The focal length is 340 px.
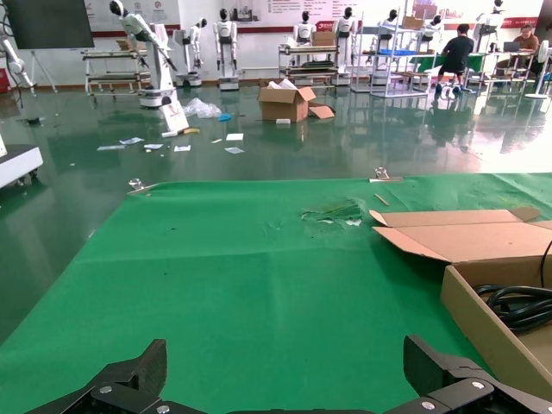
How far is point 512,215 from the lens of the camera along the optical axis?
61.6cm

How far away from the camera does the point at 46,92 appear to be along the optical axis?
17.329ft

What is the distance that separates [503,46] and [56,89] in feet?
22.619

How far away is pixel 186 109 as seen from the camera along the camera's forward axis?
4326 millimetres

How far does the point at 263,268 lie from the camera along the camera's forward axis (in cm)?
50.2

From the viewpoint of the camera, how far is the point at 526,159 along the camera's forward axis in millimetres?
2940

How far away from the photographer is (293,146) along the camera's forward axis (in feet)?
10.784

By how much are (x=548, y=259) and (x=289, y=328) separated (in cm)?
33.9

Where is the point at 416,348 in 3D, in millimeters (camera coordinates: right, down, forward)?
(61, 61, 143)

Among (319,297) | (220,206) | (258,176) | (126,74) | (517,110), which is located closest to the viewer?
(319,297)

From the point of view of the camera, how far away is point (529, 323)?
1.228ft

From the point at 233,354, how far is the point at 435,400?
299 millimetres

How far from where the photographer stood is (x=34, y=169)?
2598mm

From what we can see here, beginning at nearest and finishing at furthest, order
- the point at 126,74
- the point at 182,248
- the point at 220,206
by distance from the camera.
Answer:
the point at 182,248 < the point at 220,206 < the point at 126,74

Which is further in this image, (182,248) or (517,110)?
(517,110)

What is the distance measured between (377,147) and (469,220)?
2803mm

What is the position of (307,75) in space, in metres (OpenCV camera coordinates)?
(0.496, -1.904, 4.951)

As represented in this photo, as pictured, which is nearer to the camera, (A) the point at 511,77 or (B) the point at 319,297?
(B) the point at 319,297

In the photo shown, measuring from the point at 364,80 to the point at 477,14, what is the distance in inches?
70.97

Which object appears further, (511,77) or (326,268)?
(511,77)

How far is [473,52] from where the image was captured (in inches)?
187.17

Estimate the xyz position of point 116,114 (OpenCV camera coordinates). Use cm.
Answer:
(-205.6, -119.4, 441.0)

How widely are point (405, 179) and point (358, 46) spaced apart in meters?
4.838
